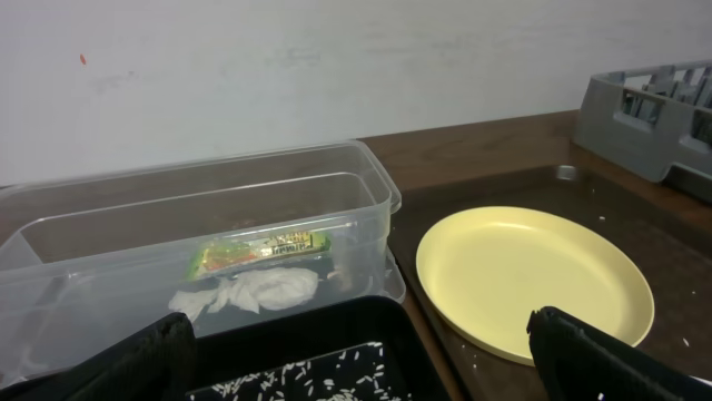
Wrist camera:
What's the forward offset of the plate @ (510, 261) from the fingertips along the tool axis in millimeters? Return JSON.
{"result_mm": 212}
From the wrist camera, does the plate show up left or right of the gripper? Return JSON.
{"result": "right"}
